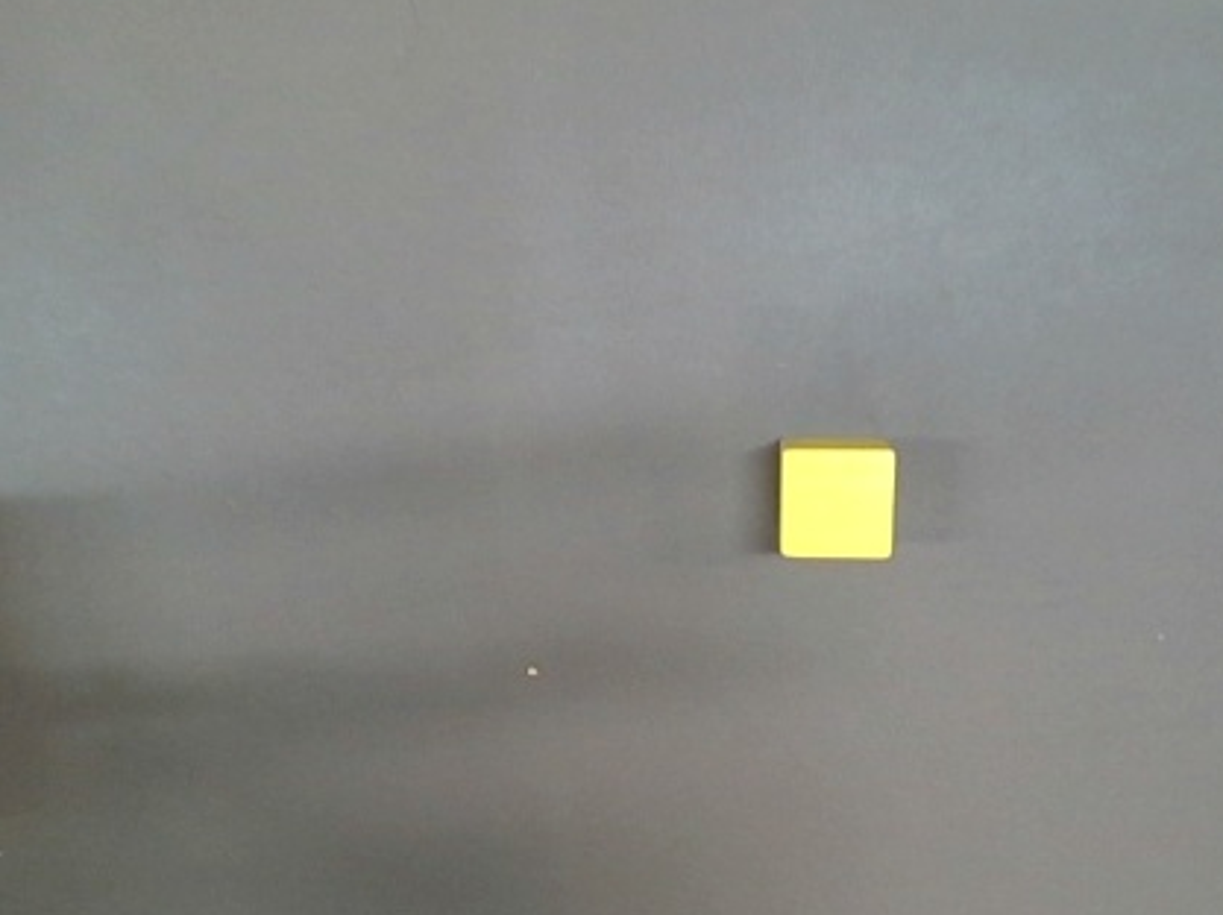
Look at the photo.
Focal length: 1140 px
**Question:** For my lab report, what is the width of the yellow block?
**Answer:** I'd estimate 0.050 meters.

